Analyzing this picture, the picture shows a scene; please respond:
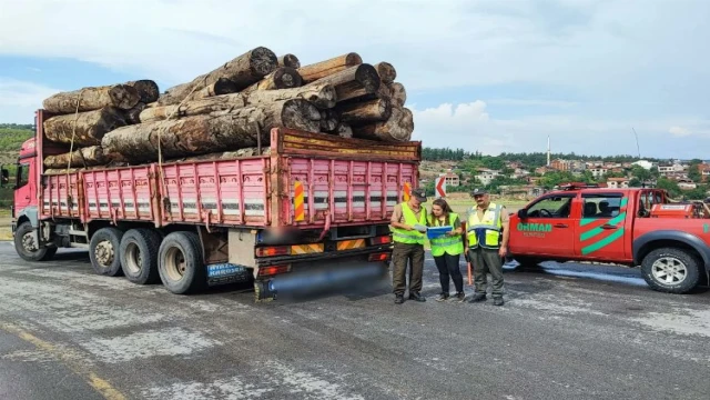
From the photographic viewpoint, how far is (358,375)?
4.45 metres

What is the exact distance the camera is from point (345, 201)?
750 centimetres

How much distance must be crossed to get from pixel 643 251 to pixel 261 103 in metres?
6.00

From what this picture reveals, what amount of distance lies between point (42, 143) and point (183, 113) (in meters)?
4.61

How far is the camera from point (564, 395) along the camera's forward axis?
3996 mm

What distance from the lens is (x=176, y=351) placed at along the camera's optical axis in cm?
517

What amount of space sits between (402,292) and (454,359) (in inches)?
95.2

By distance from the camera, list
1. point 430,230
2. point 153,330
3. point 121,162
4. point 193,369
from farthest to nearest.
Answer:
1. point 121,162
2. point 430,230
3. point 153,330
4. point 193,369

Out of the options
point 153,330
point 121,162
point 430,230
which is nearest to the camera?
point 153,330

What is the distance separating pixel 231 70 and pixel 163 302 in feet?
12.5

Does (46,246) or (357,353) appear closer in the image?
(357,353)

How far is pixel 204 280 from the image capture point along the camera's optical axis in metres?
7.82

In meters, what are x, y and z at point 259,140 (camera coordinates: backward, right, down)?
(-7.13, -1.23, -0.76)

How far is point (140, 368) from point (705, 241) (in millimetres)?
7266

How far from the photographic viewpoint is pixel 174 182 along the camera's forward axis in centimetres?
818

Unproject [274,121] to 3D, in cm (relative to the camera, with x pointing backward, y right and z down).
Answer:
(-706, -102, -99)

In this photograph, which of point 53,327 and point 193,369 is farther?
point 53,327

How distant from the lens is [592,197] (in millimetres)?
9023

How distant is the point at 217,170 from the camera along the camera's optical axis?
7.41 m

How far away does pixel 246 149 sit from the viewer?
7590 millimetres

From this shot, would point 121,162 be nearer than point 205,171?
No

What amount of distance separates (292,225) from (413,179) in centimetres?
257

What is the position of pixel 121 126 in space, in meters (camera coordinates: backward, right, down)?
(-10.82, -4.54, -1.44)
